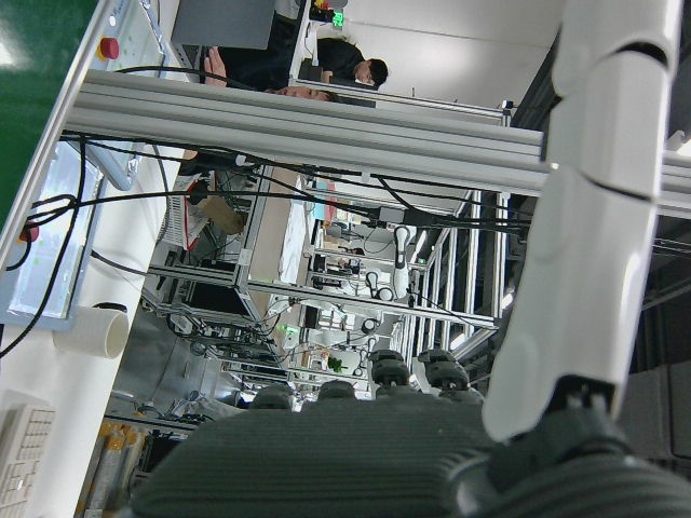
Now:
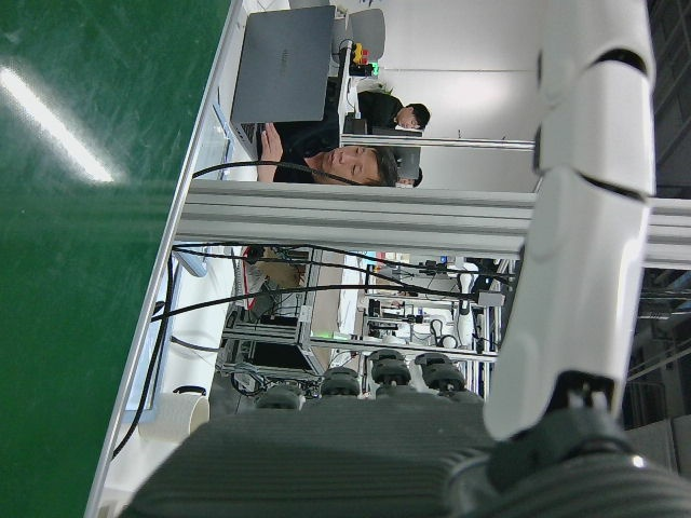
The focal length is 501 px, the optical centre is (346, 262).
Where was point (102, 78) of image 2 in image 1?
out of view
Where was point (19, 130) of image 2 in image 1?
out of view
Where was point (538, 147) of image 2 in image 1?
on the gripper
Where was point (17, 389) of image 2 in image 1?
out of view
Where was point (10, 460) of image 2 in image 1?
out of view
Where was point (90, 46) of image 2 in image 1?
out of view
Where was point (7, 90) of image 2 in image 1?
out of view
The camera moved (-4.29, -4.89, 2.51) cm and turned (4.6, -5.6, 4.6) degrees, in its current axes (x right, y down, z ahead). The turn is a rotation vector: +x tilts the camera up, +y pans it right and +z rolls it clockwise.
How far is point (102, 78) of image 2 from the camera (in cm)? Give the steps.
In image 1: out of view, so can't triangulate
Depth ≈ 27.0 cm
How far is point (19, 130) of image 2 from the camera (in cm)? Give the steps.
In image 1: out of view, so can't triangulate
Depth ≈ 21.7 cm
